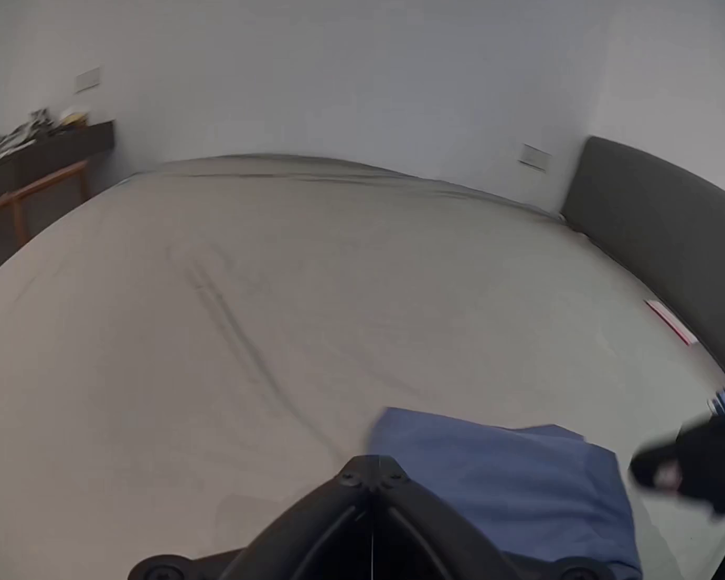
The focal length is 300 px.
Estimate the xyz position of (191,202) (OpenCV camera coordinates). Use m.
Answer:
(-0.421, -0.227, 0.649)

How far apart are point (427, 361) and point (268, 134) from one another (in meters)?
1.192

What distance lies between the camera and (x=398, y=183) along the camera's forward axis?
106.5 centimetres

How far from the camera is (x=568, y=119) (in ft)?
3.690

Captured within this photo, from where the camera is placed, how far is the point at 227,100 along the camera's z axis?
3.337 ft

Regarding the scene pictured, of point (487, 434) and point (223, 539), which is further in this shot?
point (487, 434)

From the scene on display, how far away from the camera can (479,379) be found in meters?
0.306

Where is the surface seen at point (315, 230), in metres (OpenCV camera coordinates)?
(-0.093, -0.119, 0.578)

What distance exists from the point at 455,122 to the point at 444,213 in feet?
2.107

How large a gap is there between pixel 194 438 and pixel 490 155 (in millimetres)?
1486

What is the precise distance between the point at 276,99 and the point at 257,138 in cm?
18.3

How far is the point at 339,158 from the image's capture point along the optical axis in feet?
3.989

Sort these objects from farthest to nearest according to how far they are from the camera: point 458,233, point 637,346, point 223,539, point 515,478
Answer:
point 458,233 → point 637,346 → point 515,478 → point 223,539

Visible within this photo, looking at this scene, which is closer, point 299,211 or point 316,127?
point 299,211

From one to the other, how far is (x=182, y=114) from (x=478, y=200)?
51.24 inches

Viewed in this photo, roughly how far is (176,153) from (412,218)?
1116mm

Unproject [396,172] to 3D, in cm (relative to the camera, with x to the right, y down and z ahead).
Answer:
(14.4, -52.1, 125.2)

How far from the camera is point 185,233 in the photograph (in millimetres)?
503

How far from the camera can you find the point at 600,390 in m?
0.315

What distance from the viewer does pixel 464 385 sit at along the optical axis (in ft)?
0.971

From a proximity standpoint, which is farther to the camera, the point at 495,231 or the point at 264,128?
the point at 264,128

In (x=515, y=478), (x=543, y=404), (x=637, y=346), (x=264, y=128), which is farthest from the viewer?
(x=264, y=128)

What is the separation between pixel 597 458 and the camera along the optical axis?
0.682ft
